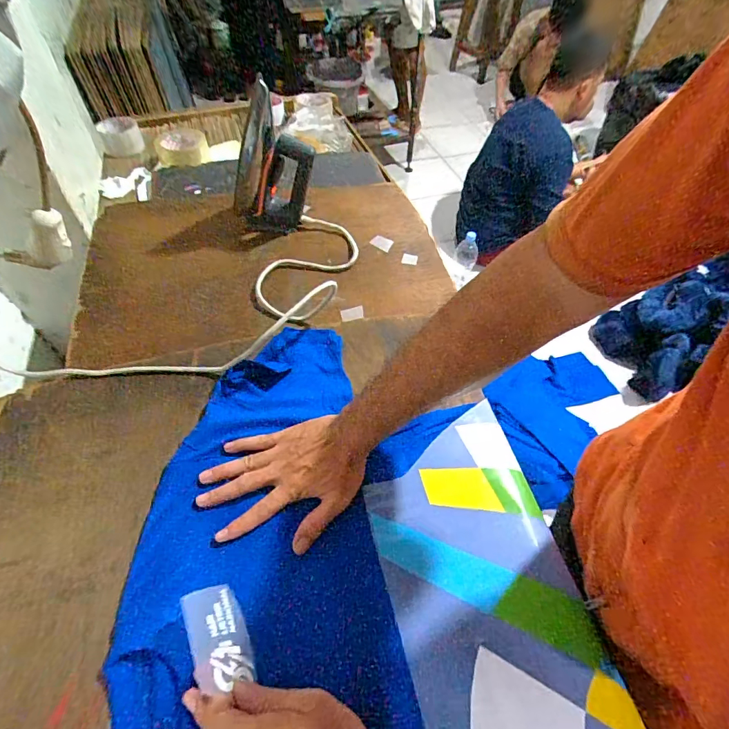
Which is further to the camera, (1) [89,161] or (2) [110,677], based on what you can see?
(1) [89,161]

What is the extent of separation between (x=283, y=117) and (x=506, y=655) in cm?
115.7

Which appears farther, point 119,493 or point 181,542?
point 119,493

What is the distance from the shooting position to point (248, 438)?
49.7cm

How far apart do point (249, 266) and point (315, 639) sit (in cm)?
52.6

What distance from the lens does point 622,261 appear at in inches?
10.53

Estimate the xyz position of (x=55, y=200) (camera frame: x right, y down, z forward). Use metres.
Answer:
(-0.466, -0.247, 0.637)

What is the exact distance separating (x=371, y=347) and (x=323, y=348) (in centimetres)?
7.0

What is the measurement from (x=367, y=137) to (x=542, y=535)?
2.314 m

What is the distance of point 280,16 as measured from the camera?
6.419ft

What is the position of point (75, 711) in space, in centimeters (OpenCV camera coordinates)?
(-24.6, 29.6, 36.1)

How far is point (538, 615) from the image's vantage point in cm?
39.6

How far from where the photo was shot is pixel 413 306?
64.2cm

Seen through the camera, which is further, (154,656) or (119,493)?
(119,493)

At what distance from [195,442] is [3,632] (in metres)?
0.232

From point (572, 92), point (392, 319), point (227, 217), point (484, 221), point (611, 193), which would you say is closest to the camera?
point (611, 193)

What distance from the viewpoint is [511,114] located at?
5.922 feet

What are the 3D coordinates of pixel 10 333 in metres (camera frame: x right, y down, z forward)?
(-0.629, -0.054, 0.750)

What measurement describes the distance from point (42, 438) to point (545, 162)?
6.474ft

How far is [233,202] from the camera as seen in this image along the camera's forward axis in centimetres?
74.1

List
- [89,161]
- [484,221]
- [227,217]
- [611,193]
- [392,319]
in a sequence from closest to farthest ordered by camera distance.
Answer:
[611,193]
[392,319]
[227,217]
[89,161]
[484,221]

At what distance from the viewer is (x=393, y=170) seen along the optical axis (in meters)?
2.379

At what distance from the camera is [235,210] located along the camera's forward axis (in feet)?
2.410
